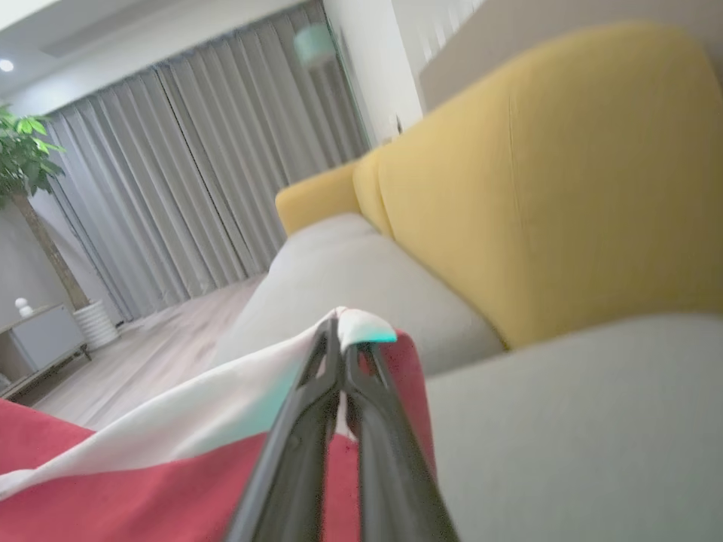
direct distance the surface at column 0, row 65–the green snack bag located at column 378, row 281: No green snack bag visible.
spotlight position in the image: column 5, row 65
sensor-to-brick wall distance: Not visible.
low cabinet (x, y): column 34, row 339
